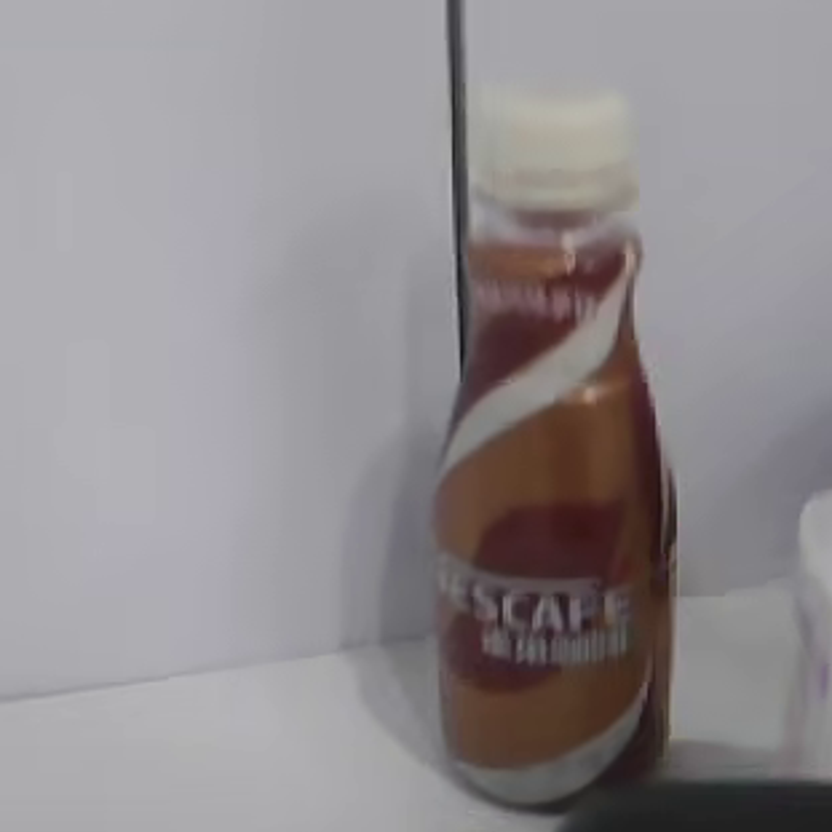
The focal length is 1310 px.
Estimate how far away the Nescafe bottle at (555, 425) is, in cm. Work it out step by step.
True size: about 15.4 cm
Opposite edges: (555, 100), (555, 806)
Size in the image = 806 - 100 = 706 px
Distance from the camera = focal length * true size / size in the image = 1310 * 15.4 / 706 = 28.6 cm
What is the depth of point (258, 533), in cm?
35.4
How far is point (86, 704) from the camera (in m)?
0.354
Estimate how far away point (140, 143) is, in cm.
30.0
